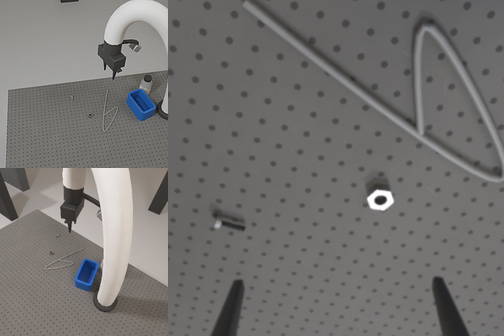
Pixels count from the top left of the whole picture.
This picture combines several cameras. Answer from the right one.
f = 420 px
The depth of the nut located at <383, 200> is 30.3cm.
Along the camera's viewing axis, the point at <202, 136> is 27.3cm out.
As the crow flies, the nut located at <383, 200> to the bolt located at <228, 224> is 11.4cm.
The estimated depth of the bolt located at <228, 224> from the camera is 30.9cm.
